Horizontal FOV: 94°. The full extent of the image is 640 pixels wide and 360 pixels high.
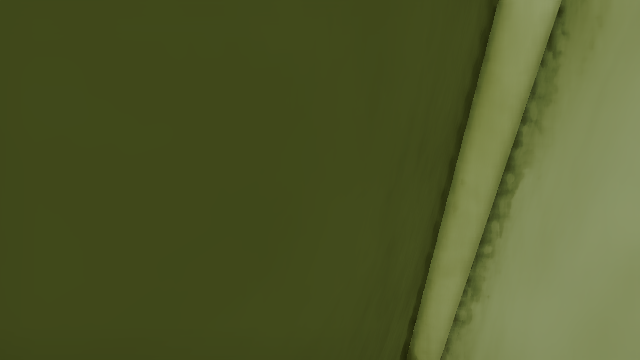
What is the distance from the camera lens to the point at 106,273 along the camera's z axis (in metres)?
0.073

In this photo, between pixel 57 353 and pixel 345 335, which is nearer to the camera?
pixel 57 353

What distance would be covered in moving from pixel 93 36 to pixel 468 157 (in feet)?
3.682

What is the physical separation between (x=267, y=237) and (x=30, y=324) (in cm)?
7.8

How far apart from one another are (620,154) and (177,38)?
0.252 meters

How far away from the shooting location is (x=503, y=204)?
730mm

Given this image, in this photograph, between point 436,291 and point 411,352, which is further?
point 411,352

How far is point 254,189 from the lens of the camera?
114mm

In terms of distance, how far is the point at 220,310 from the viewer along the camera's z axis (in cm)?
11.5

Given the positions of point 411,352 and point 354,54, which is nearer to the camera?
point 354,54

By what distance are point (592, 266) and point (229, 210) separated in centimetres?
21.5

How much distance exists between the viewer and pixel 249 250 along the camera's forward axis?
12.1 centimetres

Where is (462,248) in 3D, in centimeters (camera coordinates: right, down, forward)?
(55.1, 26.5, 116.8)

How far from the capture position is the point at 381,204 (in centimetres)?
28.7

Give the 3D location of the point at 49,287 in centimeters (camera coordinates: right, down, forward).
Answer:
(-5.6, 2.2, 6.3)

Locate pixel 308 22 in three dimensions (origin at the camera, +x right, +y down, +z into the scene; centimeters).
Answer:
(-0.4, -6.1, 11.6)

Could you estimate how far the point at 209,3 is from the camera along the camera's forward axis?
0.256 feet

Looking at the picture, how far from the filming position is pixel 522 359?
260 millimetres

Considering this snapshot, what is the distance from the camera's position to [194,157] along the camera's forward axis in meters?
0.086

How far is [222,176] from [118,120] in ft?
0.118

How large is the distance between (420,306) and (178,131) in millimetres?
1508

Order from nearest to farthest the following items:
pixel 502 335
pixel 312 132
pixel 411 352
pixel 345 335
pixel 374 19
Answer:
pixel 312 132, pixel 374 19, pixel 345 335, pixel 502 335, pixel 411 352

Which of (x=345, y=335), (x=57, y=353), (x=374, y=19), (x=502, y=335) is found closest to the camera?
(x=57, y=353)
